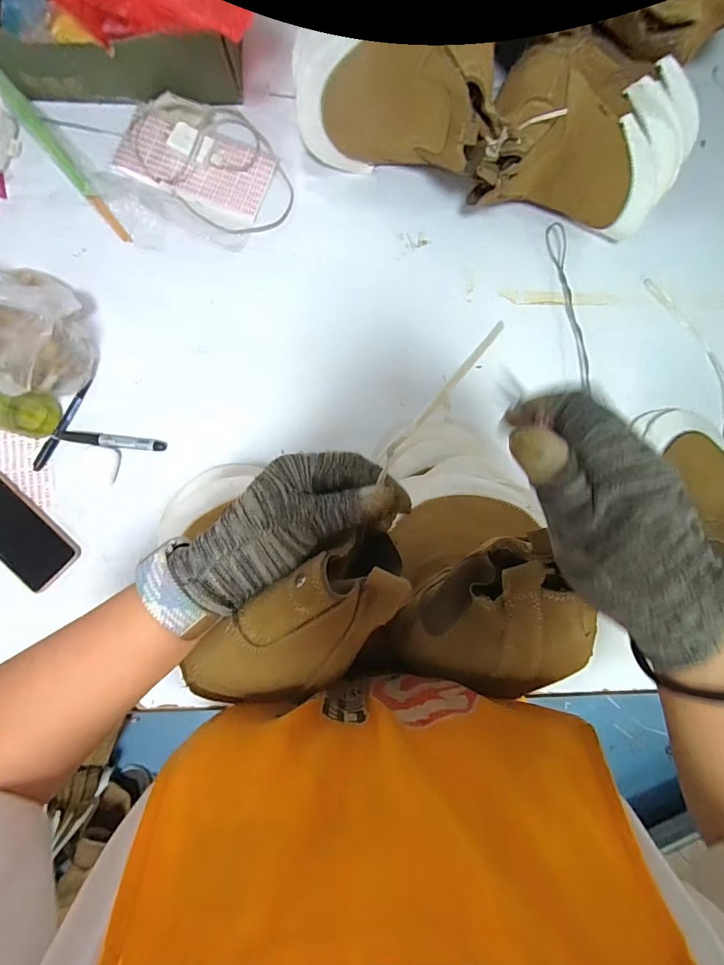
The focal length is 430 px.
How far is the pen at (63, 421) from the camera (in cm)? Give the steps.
Opposite edges: (89, 381), (36, 471)
Real span across the line of sight ~ 14.4 cm
Span in pixels = sqrt((89 - 36)**2 + (471 - 381)**2) = 104 px
Depth = focal length * real span / span in pixels = 430 * 14.4 / 104 = 59.5 cm
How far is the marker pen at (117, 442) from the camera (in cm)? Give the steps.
Opposite edges: (54, 436), (167, 447)
Real span across the line of sight ~ 15.6 cm
Span in pixels = sqrt((167 - 54)**2 + (447 - 436)**2) = 114 px
Depth = focal length * real span / span in pixels = 430 * 15.6 / 114 = 58.8 cm
